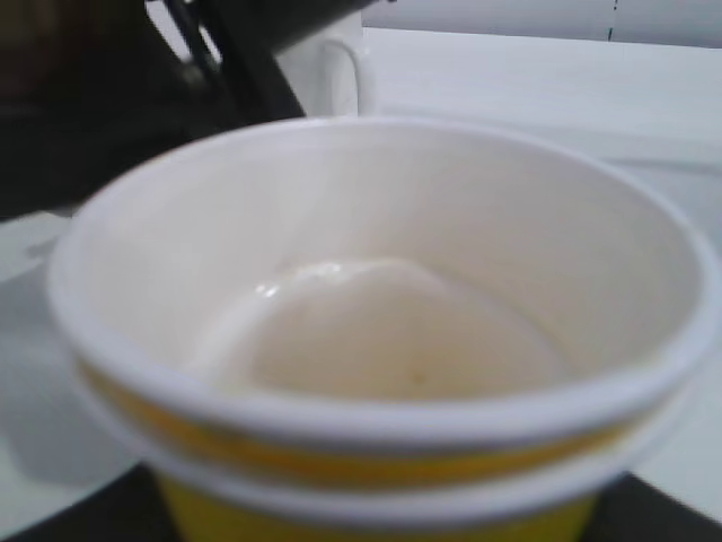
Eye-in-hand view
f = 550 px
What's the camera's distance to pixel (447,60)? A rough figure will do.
19 inches.

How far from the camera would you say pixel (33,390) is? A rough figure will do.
7 inches.

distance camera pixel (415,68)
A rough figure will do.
19 inches.

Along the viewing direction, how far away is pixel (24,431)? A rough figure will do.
7 inches.

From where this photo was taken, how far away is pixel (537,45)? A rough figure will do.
20 inches.

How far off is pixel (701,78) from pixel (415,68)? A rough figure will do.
9 inches.

